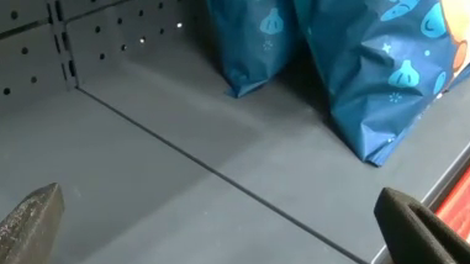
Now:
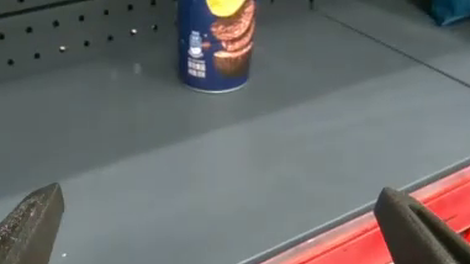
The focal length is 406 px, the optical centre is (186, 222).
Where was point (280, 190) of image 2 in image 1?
out of view
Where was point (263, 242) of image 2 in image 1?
out of view
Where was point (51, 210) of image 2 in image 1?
on the gripper
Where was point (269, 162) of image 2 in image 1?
out of view
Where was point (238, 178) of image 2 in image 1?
out of view
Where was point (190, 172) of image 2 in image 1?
out of view
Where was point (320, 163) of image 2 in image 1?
out of view
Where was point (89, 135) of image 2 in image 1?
out of view
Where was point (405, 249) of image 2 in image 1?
on the gripper
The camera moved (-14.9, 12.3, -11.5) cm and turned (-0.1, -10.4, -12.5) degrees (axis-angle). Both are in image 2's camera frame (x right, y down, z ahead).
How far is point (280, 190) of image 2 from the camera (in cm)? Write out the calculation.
Same point in image 1: out of view, so can't triangulate
Depth ~ 25.9 cm
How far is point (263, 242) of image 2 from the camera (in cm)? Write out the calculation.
Same point in image 1: out of view, so can't triangulate
Depth ~ 23.5 cm
